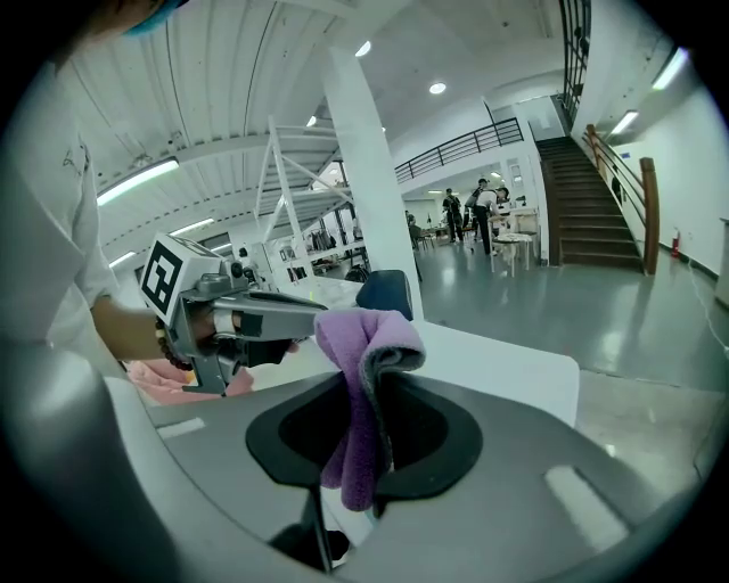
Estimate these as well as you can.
### Compared to the purple cloth at (357, 393), how much farther from the lens is the spot at (368, 174)? Reply in plain English.
Roughly 0.87 m farther from the camera.

### how far away is the spot at (465, 180) from the camera in this shot
Reply in plain English.
I'd estimate 4.79 m.

### Estimate depth: the spot at (491, 277). Reply in plain English.
I'd say 1.92 m.

### distance camera the spot at (433, 185)
Reply in plain English.
The depth is 5.47 m.

